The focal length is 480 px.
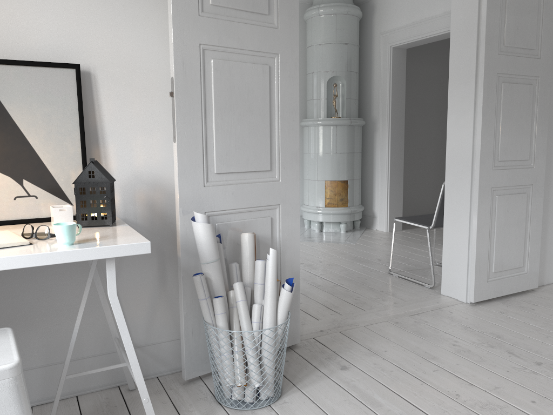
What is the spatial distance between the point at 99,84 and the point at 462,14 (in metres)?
2.31

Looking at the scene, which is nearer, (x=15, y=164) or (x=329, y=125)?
(x=15, y=164)

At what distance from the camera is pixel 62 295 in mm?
2006

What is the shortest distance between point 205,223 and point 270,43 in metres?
0.91

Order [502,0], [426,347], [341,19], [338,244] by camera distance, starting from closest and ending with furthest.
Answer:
[426,347]
[502,0]
[338,244]
[341,19]

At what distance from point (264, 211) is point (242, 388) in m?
0.80

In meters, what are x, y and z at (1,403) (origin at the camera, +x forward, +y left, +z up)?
(1.19, 0.68, -0.49)

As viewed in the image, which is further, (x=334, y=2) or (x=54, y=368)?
(x=334, y=2)

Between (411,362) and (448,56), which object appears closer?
(411,362)

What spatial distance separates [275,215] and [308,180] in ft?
11.2

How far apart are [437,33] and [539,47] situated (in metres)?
1.83

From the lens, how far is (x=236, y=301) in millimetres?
2050

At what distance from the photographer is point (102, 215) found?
1.76m

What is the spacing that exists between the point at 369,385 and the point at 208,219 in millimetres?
1028

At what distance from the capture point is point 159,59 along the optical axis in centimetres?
208

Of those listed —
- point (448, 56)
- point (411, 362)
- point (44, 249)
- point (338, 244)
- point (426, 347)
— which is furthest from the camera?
point (448, 56)

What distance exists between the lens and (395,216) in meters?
5.73

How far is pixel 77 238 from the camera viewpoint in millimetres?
1532

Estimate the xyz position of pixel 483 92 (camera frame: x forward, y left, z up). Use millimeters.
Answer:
(2950, -1276, 697)

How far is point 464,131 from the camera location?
3.10 meters

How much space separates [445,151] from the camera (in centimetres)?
712

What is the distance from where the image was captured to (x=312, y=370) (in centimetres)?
228

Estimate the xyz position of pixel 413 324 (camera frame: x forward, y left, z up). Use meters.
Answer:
(2.83, -0.81, -0.70)
